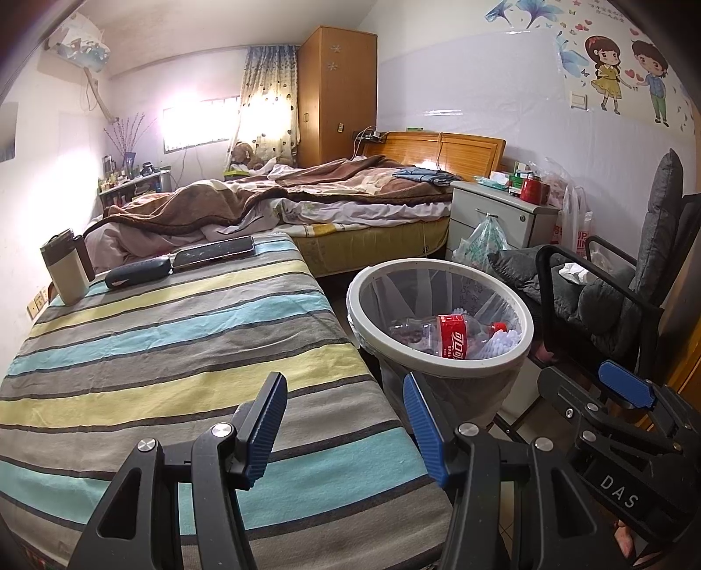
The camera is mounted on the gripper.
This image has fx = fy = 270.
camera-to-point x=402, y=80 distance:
157 centimetres
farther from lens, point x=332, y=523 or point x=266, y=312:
point x=266, y=312
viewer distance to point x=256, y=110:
215 centimetres
